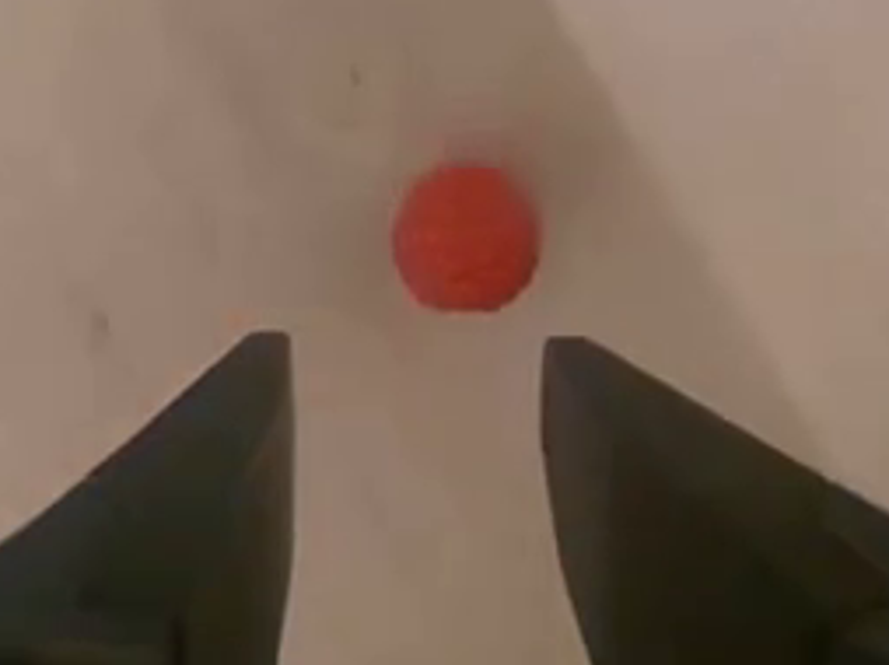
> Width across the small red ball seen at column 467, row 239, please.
About 2.2 cm
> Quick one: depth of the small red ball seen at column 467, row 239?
About 17.3 cm
